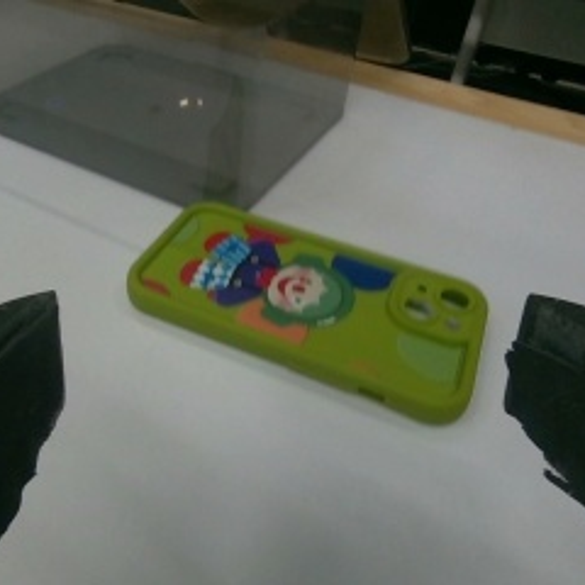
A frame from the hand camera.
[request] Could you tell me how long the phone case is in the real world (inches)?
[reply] 5.8in
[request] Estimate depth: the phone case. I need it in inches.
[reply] 8.8in
